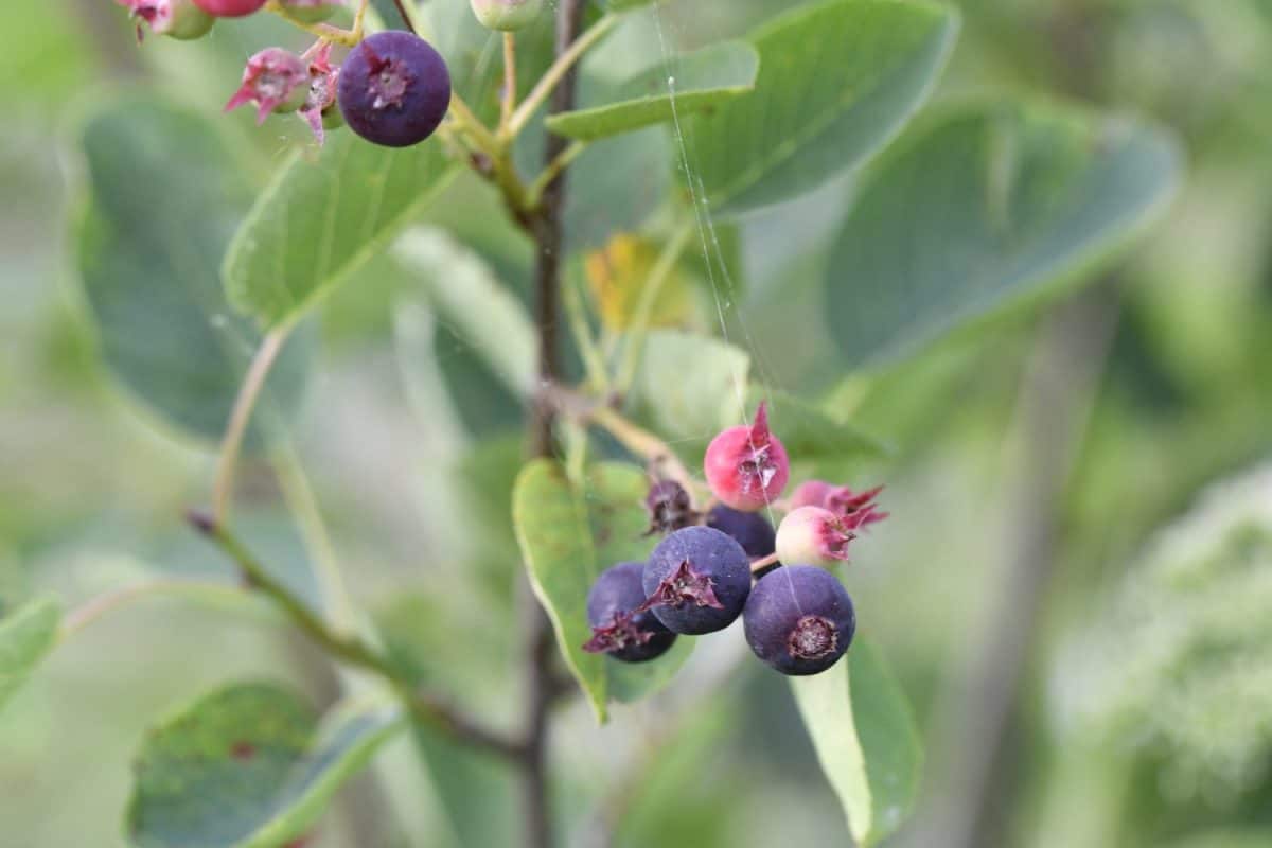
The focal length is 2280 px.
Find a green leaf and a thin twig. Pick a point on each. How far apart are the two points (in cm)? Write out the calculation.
Green leaf: pixel (988, 221), depth ≈ 27.7 cm
Thin twig: pixel (354, 649), depth ≈ 25.0 cm
Offset in the image plane ≈ 8.9 cm
Depth offset = 27.7 − 25.0 = 2.7 cm
Distance = √(offset in the image plane² + depth offset²) = √(8.9² + 2.7²) = 9.3 cm
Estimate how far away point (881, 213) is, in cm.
27.7
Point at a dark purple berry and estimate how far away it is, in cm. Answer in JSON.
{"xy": [393, 89], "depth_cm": 18.0}
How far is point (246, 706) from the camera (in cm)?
25.3
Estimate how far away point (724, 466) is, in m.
0.19
